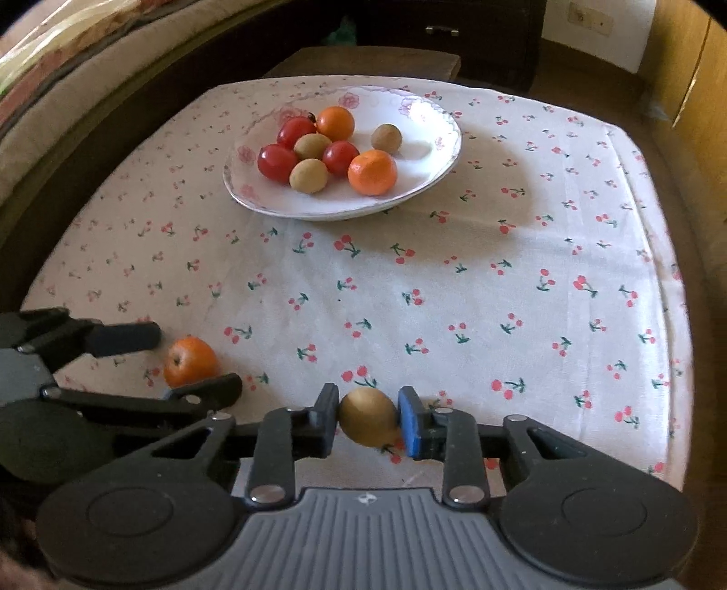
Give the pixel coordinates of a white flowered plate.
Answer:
(436, 168)

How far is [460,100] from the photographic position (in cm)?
29.6

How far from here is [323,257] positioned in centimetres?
21.7

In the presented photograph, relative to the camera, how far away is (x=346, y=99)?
27.4 cm

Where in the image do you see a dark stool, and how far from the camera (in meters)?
[373,61], 0.388 meters

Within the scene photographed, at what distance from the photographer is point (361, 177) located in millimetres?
213

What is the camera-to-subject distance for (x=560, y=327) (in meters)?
0.179

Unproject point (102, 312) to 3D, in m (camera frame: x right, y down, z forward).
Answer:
(-0.214, -0.003, 0.213)

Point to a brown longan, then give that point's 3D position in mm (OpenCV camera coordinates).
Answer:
(368,422), at (1, 41, 126)

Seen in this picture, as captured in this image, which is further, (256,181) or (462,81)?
(462,81)

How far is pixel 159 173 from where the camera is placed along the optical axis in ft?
0.939

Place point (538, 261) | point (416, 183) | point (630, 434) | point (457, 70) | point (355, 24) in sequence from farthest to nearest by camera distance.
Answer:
point (355, 24), point (457, 70), point (416, 183), point (538, 261), point (630, 434)

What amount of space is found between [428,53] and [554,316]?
1.501ft

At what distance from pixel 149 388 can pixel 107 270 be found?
13.3 centimetres

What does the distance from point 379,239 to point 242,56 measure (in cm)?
54.9

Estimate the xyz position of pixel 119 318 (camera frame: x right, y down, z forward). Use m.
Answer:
(-0.190, 0.002, 0.209)

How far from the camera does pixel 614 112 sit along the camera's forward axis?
752 millimetres

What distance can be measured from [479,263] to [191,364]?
18.2cm

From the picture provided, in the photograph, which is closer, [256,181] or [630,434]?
[630,434]

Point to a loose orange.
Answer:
(190,361)

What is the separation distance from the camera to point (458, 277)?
0.658 feet
